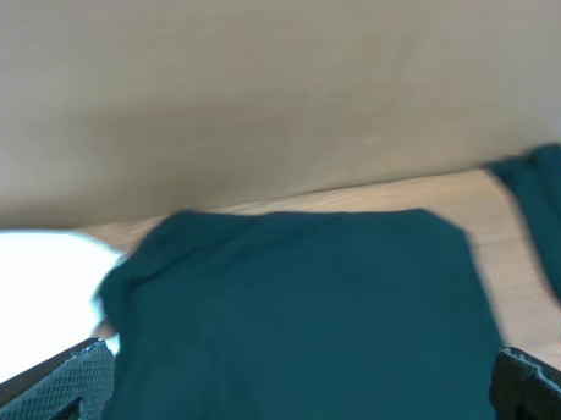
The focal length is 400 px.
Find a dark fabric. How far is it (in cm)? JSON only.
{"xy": [304, 322], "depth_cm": 60.8}
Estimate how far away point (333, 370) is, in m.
0.576
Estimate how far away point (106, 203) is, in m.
0.596
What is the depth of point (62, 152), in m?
0.482
